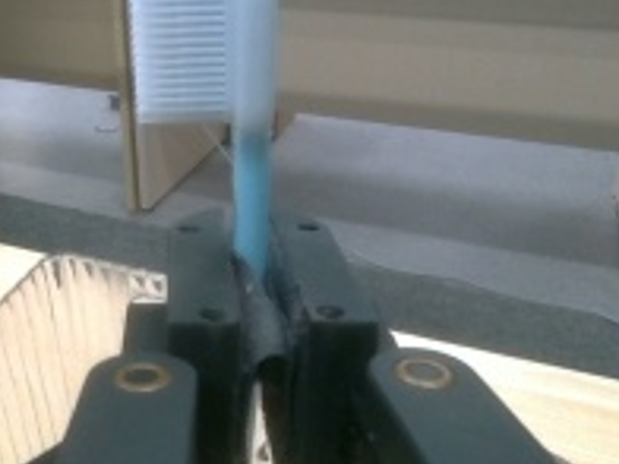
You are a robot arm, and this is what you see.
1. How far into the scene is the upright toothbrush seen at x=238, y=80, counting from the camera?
Around 8.5 cm
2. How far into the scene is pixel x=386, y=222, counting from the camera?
Around 174.4 cm
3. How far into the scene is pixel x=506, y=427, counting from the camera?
Around 6.6 cm
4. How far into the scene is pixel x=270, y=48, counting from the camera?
Around 8.4 cm
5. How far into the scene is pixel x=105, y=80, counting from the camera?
Around 155.8 cm
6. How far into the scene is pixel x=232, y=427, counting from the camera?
Around 7.9 cm
